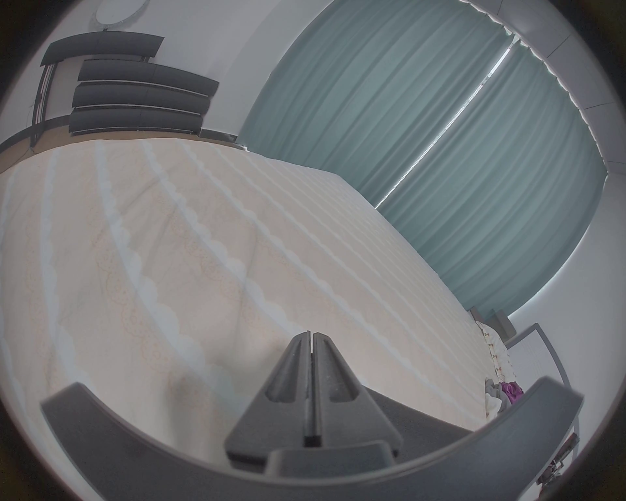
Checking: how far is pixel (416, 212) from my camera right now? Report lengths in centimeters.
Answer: 115.6
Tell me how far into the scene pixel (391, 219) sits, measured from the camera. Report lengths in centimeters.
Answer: 125.5
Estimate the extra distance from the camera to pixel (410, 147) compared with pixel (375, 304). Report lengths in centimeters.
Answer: 75.9
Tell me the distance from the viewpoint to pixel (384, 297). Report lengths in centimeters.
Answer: 29.3
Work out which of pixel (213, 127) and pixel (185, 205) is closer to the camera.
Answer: pixel (185, 205)
